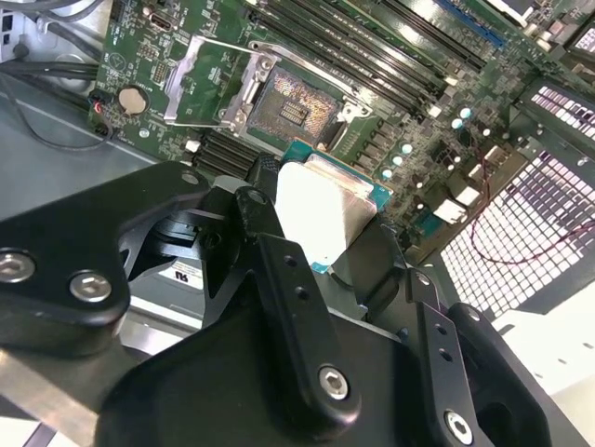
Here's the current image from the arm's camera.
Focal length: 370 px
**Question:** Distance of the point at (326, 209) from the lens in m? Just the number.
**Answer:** 0.145

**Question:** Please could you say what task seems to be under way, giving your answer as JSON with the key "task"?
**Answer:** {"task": "handling a computer processor near an open socket on a circuit board, possibly to install or remove it"}

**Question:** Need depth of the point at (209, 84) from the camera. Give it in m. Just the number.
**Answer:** 0.277

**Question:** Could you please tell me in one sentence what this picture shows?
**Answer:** A black robotic gripper is holding a computer processor with a shiny metal top near an open socket on a green circuit board.

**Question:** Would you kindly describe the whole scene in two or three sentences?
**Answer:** The view looks past a black mechanical gripper with silver screws into an open computer case. The gripper holds a flat chip with a shiny metal top, and behind it is a green circuit board with an open processor socket, long dark slots and a round coin battery. Cables run along the left side, and a perforated metal panel with a thin red wire in front of it is on the right.

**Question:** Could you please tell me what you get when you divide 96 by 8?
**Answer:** Dividing 96 by 8 gives 12.

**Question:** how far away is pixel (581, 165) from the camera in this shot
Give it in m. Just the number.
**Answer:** 0.228

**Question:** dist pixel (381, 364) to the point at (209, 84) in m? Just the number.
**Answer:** 0.252

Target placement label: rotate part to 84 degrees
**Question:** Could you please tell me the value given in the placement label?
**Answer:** The placement label gives a value of 84 degrees.

